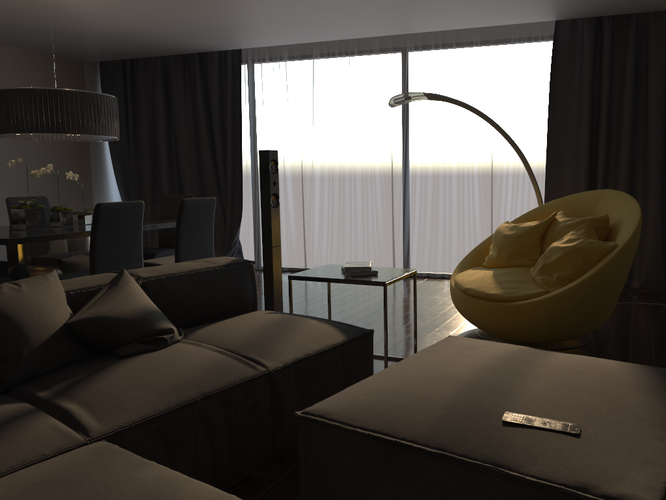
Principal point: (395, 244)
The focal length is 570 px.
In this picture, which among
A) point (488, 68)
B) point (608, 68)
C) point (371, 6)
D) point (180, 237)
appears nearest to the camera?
point (180, 237)

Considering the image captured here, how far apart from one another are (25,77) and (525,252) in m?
5.64

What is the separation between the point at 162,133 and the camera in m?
6.83

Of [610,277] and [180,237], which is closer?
[610,277]

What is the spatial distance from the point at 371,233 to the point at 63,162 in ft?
12.0

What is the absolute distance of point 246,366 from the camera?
7.03 ft

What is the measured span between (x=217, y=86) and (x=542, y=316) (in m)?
4.93

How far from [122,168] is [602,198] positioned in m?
5.91

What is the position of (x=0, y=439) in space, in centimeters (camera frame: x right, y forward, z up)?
(-104, 151, -52)

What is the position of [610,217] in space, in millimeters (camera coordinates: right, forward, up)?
(1452, 3874, 179)

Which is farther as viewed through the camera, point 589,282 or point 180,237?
point 180,237

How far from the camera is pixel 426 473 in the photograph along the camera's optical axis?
1.50 meters

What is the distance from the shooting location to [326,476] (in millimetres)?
1691

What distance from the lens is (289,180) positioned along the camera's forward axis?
21.9 ft

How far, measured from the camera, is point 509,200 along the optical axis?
19.6ft

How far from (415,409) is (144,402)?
85 cm

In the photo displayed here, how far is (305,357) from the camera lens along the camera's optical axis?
90.9 inches

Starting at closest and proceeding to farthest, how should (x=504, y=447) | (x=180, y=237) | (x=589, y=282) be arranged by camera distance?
(x=504, y=447) → (x=589, y=282) → (x=180, y=237)

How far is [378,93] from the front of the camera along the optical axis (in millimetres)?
6223

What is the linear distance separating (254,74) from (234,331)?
16.0 ft

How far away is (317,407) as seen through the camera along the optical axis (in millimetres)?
1779

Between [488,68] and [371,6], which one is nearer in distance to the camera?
[371,6]

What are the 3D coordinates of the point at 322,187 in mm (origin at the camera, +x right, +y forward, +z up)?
(-845, 6570, 648)
